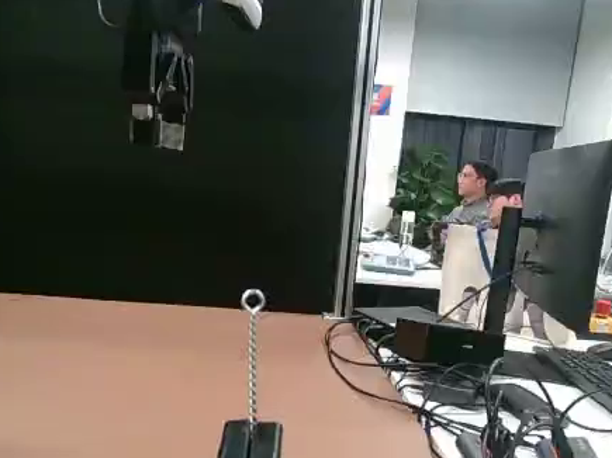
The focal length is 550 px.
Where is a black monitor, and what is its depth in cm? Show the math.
Position in the image: (570, 179)
Edge pixels: (547, 314), (575, 147)
Size in the image = √((575 − 547)² + (314 − 147)²) = 169 px
Actual size ≈ 31.6 cm
Depth = focal length × actual size / size in the image = 550 × 31.6 / 169 = 102.8 cm
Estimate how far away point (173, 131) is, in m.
0.582
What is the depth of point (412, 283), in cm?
207.0
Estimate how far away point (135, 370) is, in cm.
91.4
